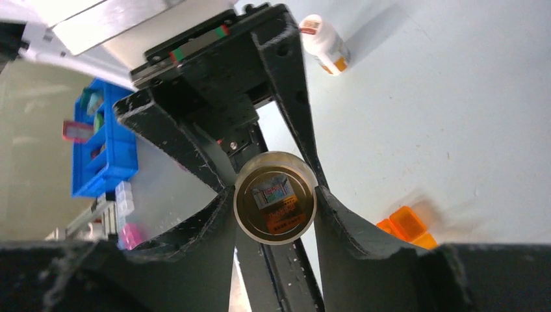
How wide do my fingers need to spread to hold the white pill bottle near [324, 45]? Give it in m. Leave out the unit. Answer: 0.044
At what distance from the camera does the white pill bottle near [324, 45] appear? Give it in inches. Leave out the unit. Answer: 15.7
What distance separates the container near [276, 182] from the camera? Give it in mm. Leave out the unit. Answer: 132
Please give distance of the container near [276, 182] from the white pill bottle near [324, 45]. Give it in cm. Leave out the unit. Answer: 32.3
